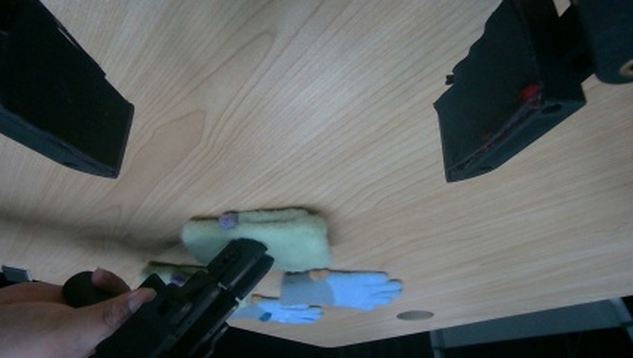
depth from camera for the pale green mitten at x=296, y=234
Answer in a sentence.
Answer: The pale green mitten at x=296, y=234 sits 22.6 centimetres from the camera.
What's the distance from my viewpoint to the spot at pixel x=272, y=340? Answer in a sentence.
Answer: The spot at pixel x=272, y=340 appears at a camera distance of 61.6 centimetres.
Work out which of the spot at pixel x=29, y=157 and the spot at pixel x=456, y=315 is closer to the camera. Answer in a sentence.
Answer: Looking at the spot at pixel x=29, y=157 and the spot at pixel x=456, y=315, what sits nearer the lens is the spot at pixel x=29, y=157.
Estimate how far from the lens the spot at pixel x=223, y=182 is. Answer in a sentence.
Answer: The spot at pixel x=223, y=182 appears at a camera distance of 21.5 centimetres.
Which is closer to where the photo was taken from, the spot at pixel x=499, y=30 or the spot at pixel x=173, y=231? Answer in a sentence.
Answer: Weighing the spot at pixel x=499, y=30 against the spot at pixel x=173, y=231 for camera distance, the nearer is the spot at pixel x=499, y=30.
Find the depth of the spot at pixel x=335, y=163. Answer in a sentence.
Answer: The spot at pixel x=335, y=163 appears at a camera distance of 19.6 centimetres.
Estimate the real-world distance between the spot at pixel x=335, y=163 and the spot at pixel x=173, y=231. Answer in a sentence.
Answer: The Euclidean distance from the spot at pixel x=335, y=163 to the spot at pixel x=173, y=231 measures 16.2 centimetres.
